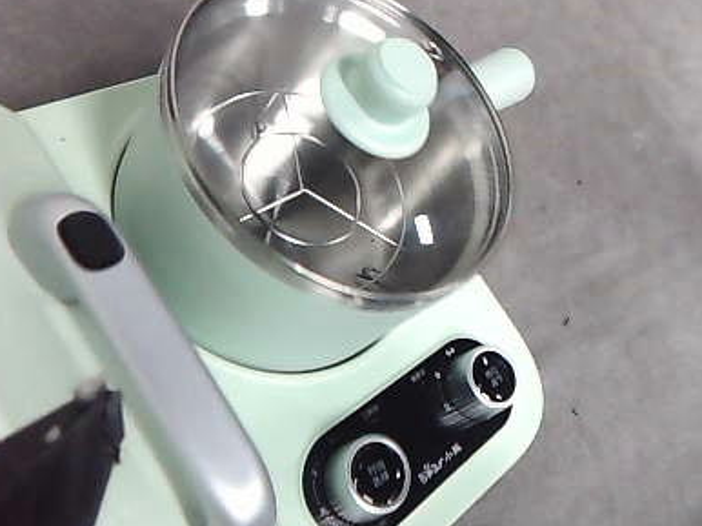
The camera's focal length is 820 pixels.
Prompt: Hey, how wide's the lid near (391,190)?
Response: about 15.2 cm

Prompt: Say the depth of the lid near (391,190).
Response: about 37.3 cm

